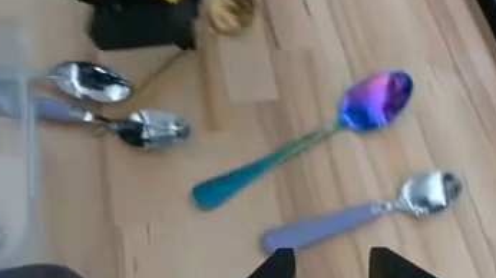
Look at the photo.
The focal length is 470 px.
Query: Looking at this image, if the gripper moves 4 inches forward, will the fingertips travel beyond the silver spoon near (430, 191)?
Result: No.
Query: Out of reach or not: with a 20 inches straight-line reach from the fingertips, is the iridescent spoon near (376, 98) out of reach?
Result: No.
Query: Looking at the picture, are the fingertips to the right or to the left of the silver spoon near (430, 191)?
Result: Left.
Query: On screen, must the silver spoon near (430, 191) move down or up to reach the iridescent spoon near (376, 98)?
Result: Up.
